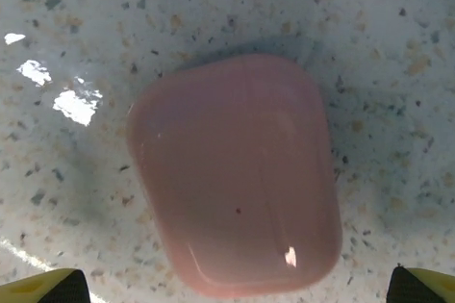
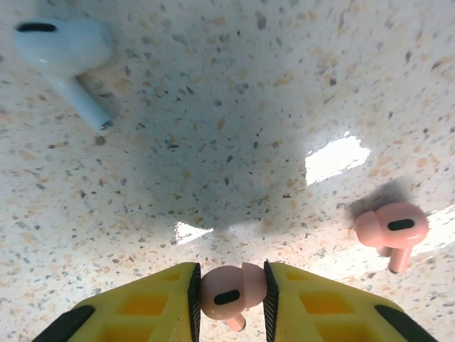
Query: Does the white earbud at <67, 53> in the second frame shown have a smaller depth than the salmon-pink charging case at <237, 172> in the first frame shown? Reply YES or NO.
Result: YES.
